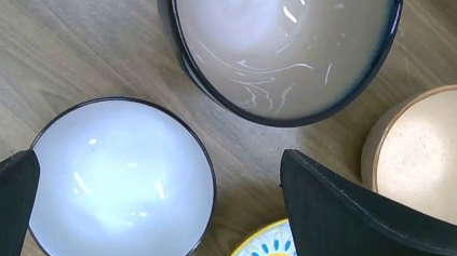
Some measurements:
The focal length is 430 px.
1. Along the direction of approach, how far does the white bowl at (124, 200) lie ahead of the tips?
63 millimeters
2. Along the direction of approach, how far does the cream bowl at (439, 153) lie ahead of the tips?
94 millimeters
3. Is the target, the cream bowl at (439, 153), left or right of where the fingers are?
Right
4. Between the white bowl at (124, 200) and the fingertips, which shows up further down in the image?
The white bowl at (124, 200)
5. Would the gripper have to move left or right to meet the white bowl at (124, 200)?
Left
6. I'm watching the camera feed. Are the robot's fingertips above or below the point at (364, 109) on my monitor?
Below
